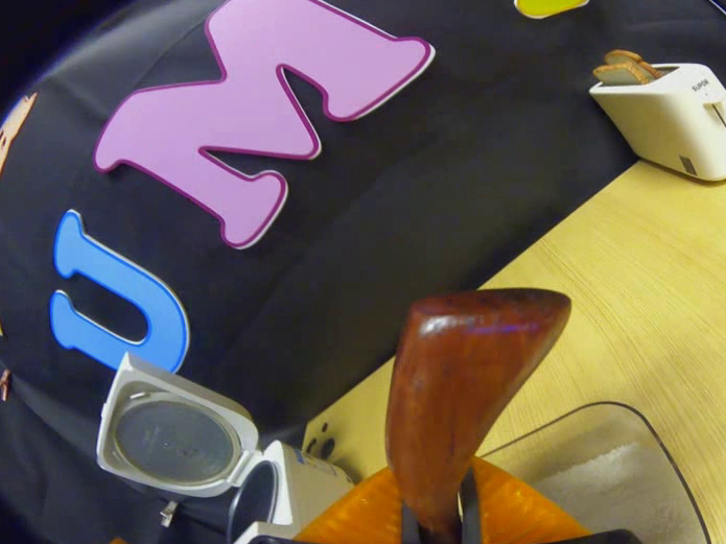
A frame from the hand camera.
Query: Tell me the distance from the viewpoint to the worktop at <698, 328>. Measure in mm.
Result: Roughly 180 millimetres.
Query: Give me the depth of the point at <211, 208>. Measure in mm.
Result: Roughly 386 millimetres.
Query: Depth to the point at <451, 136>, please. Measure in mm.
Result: Roughly 385 millimetres.
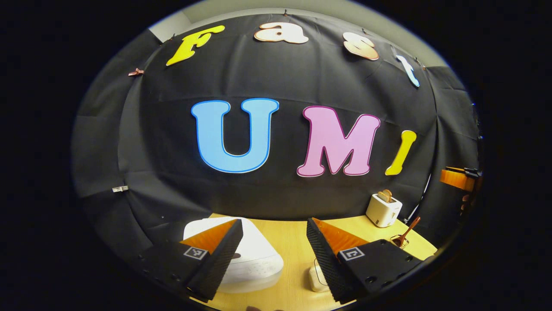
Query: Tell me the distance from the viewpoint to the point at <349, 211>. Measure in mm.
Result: Roughly 658 millimetres.
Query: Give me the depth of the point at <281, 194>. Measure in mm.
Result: Roughly 592 millimetres.
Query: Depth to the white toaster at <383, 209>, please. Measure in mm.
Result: Roughly 511 millimetres.
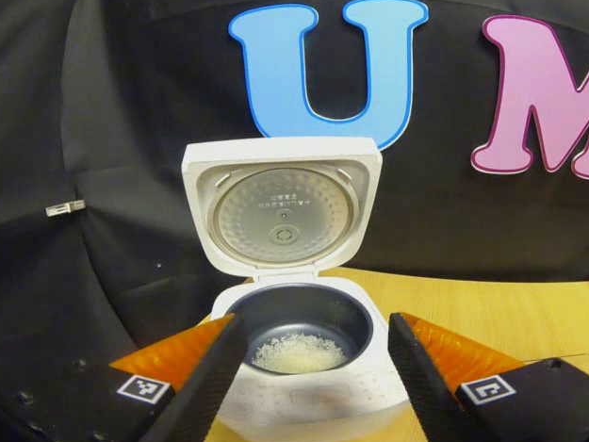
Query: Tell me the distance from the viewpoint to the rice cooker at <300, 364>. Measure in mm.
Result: Roughly 429 millimetres.
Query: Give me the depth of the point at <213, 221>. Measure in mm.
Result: Roughly 396 millimetres.
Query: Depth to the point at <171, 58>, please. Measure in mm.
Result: Roughly 495 millimetres.
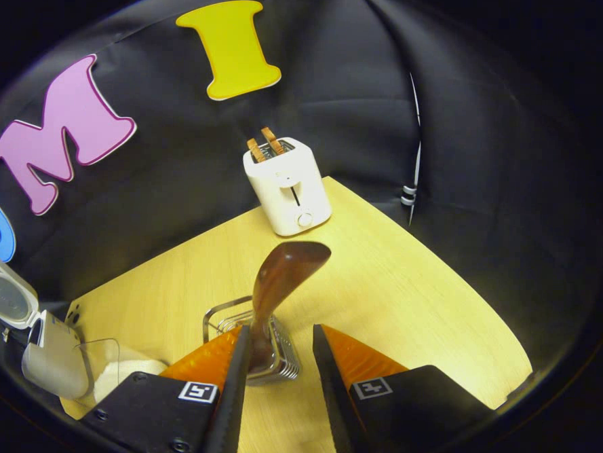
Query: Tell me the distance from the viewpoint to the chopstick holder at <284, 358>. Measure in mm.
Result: Roughly 160 millimetres.
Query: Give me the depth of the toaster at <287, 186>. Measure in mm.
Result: Roughly 352 millimetres.
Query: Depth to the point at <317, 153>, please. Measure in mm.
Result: Roughly 542 millimetres.
